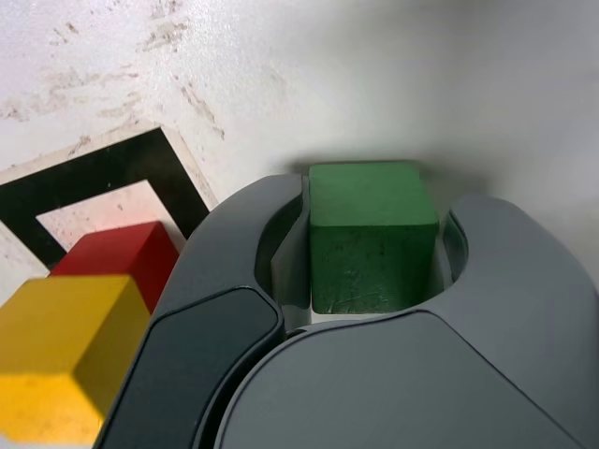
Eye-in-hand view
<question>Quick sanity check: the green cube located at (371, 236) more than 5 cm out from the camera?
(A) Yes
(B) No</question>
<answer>(A) Yes</answer>
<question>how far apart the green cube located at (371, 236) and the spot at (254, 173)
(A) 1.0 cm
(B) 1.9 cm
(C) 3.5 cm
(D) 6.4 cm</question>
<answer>(D) 6.4 cm</answer>
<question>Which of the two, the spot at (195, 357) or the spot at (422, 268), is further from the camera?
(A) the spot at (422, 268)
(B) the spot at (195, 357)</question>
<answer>(A) the spot at (422, 268)</answer>
